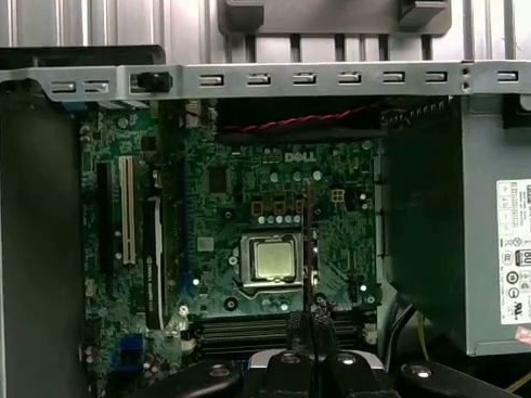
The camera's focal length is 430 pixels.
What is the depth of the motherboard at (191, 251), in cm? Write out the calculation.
Real size: about 24.2 cm
Endpoints: (85, 254), (375, 246)
Size in the image = sqrt((375 - 85)^2 + (254 - 246)^2) = 290 px
Distance = focal length * real size / size in the image = 430 * 24.2 / 290 = 35.9 cm
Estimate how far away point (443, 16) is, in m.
0.38
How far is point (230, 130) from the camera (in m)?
0.22
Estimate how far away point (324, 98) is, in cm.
22.1
